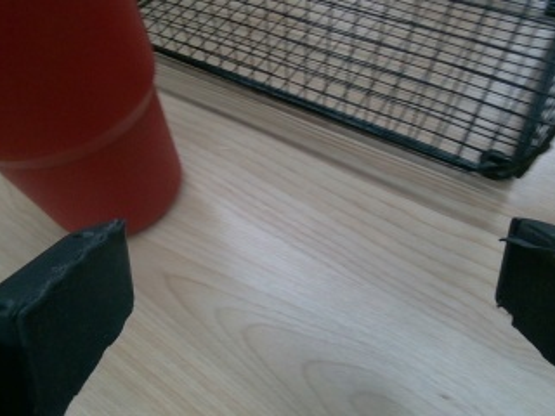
Along the viewing direction, how far away is the surface at (470, 382) (cm)? No need to be exact.
The z-distance from the camera to the surface at (470, 382) is 15 cm.

Hey, which is nearer the camera, the red cup @ (63, 111) or the surface at (481, 153)?
Of the red cup @ (63, 111) and the surface at (481, 153), the shallower in depth is the red cup @ (63, 111).

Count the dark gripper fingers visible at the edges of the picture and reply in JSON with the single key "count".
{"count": 2}

From the camera, how far is the surface at (117, 297) (cm)? No need to be exact.
The distance between the lens and the surface at (117, 297) is 8 cm.

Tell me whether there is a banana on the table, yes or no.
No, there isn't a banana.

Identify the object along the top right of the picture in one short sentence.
It is a black wire basket or rack.

